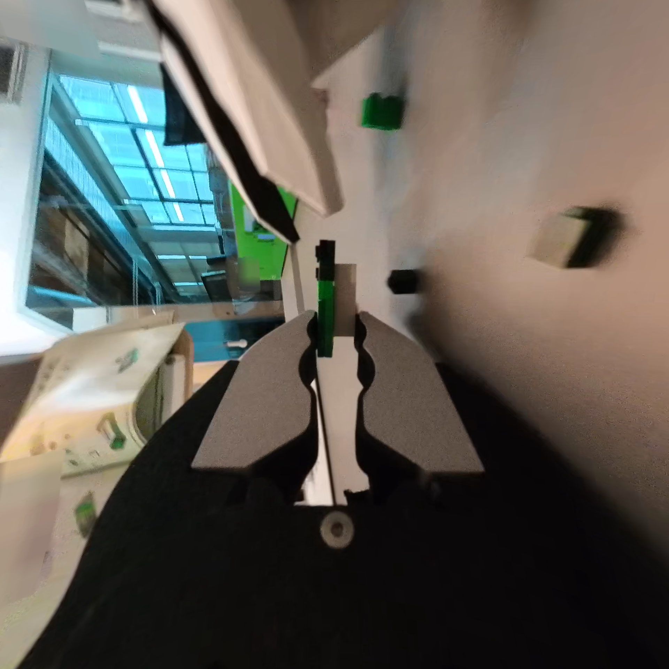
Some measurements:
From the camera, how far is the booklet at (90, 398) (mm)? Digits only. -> 307
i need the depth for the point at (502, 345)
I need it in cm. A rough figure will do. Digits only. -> 8
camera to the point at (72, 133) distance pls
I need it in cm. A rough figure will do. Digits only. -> 358
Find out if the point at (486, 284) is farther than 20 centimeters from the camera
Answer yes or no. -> No
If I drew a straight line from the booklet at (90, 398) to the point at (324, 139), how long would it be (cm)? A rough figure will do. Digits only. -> 37
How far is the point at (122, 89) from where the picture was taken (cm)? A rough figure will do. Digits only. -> 347
